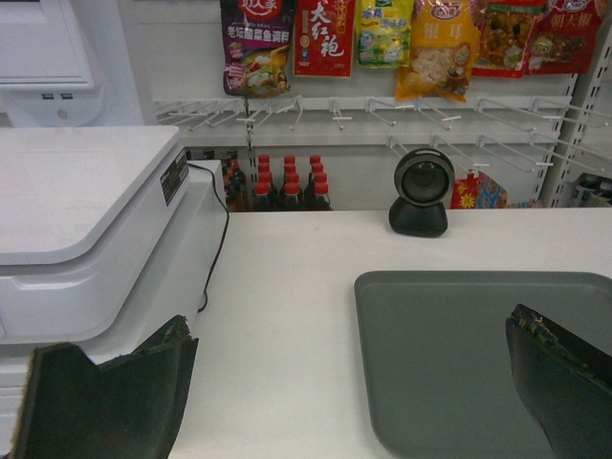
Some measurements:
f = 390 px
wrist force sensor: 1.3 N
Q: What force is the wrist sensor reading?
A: The wrist force sensor reads 1.3 N.
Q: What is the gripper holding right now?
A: nothing
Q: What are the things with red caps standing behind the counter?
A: dark bottles
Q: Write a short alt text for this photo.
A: A robot gripper reaches over a white counter in front of a shop rack hung with colorful food packets.
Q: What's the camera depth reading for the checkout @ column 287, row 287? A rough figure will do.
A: Looks like 20 inches.
